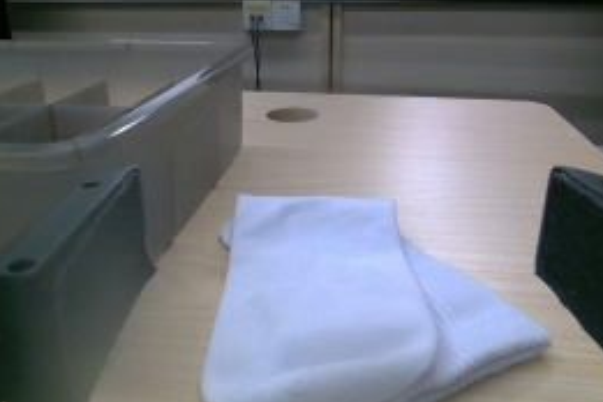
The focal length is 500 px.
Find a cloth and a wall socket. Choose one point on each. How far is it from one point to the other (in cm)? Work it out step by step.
Cloth: pixel (356, 329), depth: about 17.6 cm
Wall socket: pixel (278, 12), depth: about 138.5 cm
Offset across the image: about 47.3 cm
Depth offset = 138.5 - 17.6 = 120.9 cm
Straight-line distance = sqrt(offset across the image^2 + depth offset^2) = sqrt(47.3^2 + 120.9^2) = 129.8 cm
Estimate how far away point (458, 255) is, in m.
0.248
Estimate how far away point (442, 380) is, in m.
0.163
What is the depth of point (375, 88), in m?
1.353
